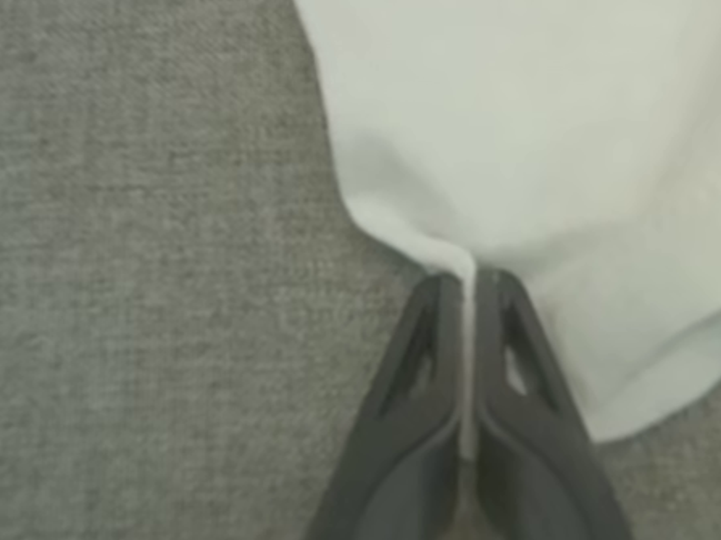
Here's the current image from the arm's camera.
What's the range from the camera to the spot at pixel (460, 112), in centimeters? Approximately 10.3 centimeters
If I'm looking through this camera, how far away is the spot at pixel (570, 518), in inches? Approximately 2.7 inches
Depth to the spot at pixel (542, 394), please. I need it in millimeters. Approximately 83 millimeters
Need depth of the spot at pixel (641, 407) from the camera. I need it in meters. Approximately 0.089 meters
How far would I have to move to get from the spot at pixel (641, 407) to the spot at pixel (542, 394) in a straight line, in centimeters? Approximately 1.5 centimeters
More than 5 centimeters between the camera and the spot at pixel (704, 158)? Yes
